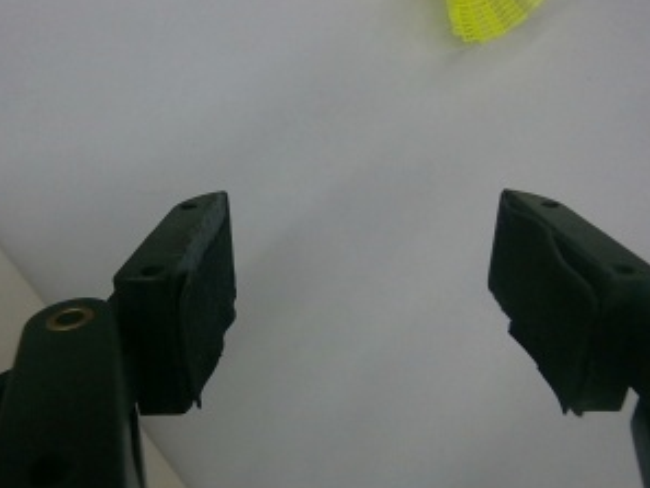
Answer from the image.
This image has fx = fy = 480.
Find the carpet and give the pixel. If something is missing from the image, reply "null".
null
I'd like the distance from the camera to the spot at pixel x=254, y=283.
217 mm
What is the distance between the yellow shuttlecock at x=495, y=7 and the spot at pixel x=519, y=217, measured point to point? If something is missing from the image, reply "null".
198 mm
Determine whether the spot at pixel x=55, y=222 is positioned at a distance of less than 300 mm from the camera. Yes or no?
yes
